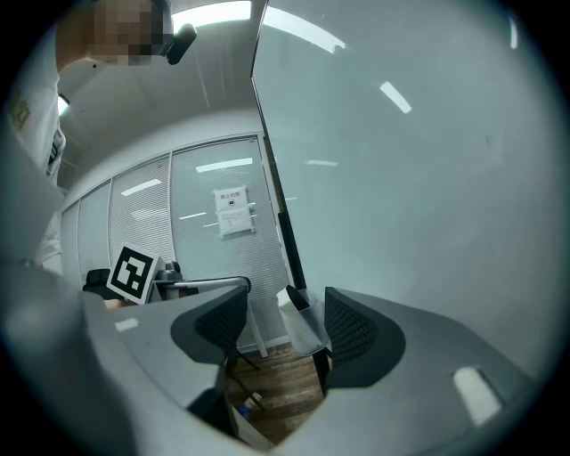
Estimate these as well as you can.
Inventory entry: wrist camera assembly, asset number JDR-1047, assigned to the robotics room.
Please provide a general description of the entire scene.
The photo is a fisheye view past two grey gripper jaws with dark textured pads, with a pale object between them. A large, smooth, reflective panel fills the right side, while glass partitions with blinds and a posted notice stand behind. A person in light clothing is partly visible at the left, and a cube bearing a black-and-white square marker appears below.

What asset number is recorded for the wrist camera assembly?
The recorded asset number is JDR-1047.

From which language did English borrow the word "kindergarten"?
German

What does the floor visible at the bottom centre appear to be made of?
The floor appears to be made of wood or wood-look planks.

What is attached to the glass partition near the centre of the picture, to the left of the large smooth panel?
A printed paper notice

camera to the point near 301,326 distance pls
182 millimeters

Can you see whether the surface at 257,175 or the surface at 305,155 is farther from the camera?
the surface at 257,175

